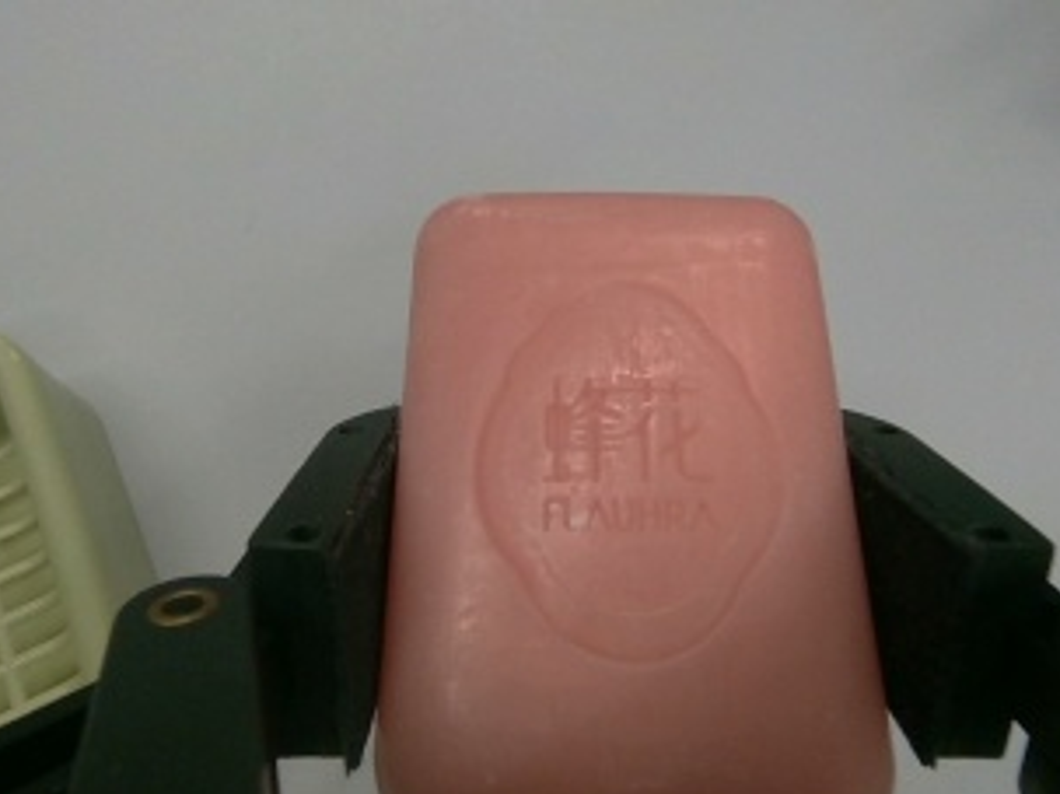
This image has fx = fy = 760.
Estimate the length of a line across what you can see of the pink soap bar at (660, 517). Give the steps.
Real size ≈ 4.8 cm
Edge pixels: (397, 517), (851, 517)
Apparent size = 851 − 397 = 454 px
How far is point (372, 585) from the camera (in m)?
0.08
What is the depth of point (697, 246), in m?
0.09
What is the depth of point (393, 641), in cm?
7.7
